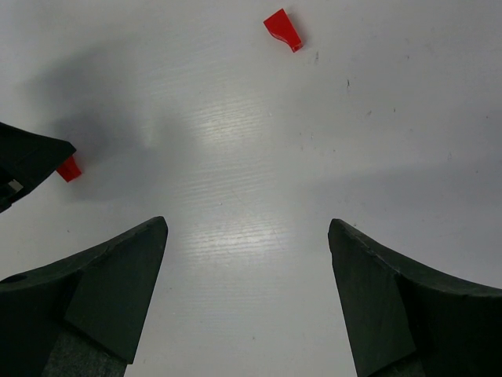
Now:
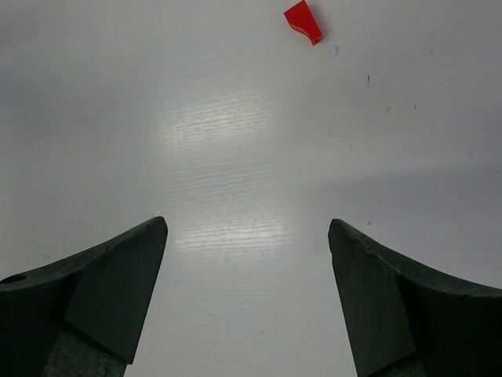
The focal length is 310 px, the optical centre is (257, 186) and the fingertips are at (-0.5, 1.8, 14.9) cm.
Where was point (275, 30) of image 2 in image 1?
[255, 38]
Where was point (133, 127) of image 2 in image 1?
[120, 137]
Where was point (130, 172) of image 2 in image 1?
[118, 181]
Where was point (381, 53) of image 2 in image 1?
[359, 59]
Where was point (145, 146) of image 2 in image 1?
[132, 155]
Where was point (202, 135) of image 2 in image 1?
[188, 143]
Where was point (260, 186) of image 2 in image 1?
[247, 192]
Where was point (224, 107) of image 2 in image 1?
[209, 114]
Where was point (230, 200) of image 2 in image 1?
[217, 207]
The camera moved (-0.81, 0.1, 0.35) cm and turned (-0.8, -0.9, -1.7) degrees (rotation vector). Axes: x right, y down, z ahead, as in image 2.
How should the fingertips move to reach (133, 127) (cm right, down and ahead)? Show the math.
Match in image 1: (120, 137)
Lens distortion: small
With the camera's turn undone = (120, 137) rotated by (0.8, 0.9, 1.7) degrees = (127, 129)
Parallax in x = 127 − 133 = -6 px, too small to triangulate
Depth by eye ≈ 31.7 cm
Right of the camera = (x − centre x) × depth / focal length = (133 − 257) × 31.7 / 310 = -12.7 cm
Down from the camera = (y − centre y) × depth / focal length = (127 − 186) × 31.7 / 310 = -6.0 cm
Offset = (right, down, depth) − fingertips = (-12.7, -6.0, 31.7) − (-0.5, 1.8, 14.9) = (-12.2, -7.8, 16.8) cm
If I closed now, would that point be between the fingertips? no
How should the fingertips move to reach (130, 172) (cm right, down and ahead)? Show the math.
Match in image 1: (118, 181)
Lens distortion: small
With the camera's turn undone = (118, 181) rotated by (0.8, 0.9, 1.7) degrees = (124, 173)
Parallax in x = 124 − 130 = -6 px, too small to triangulate
Depth by eye ≈ 32.8 cm
Right of the camera = (x − centre x) × depth / focal length = (130 − 257) × 32.8 / 310 = -13.4 cm
Down from the camera = (y − centre y) × depth / focal length = (172 − 186) × 32.8 / 310 = -1.5 cm
Offset = (right, down, depth) − fingertips = (-13.4, -1.5, 32.8) − (-0.5, 1.8, 14.9) = (-12.9, -3.3, 17.9) cm
If I closed now, would that point be between the fingertips? no
